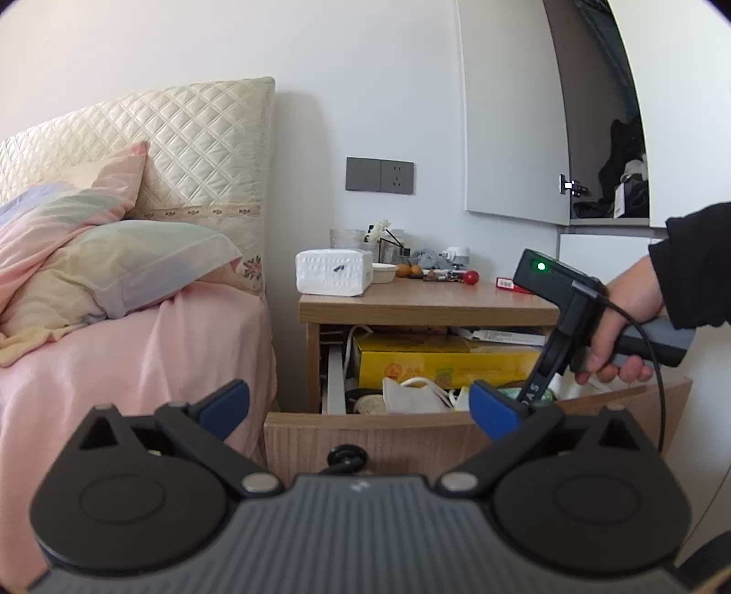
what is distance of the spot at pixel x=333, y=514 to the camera Approximately 5.2 centimetres.
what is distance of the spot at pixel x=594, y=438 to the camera Approximately 6.5 centimetres.
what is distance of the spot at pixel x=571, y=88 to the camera Approximately 75.5 centimetres.
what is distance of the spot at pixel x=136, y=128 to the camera Approximately 57.1 centimetres.
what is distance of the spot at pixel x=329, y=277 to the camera Approximately 42.5 centimetres.
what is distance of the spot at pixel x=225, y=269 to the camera Approximately 63.3 centimetres.
